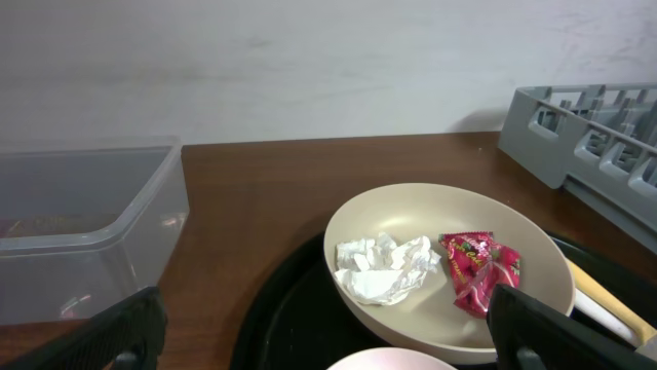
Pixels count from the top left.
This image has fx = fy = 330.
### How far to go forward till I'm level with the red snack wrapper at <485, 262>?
It's 169 mm.

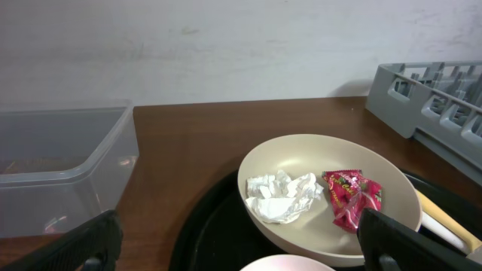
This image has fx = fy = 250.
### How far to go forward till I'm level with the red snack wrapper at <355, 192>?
It's 168 mm.

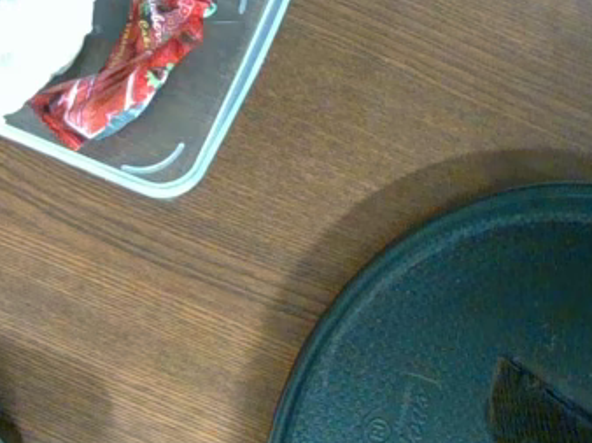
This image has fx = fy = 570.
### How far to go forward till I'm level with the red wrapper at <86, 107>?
It's 214 mm.

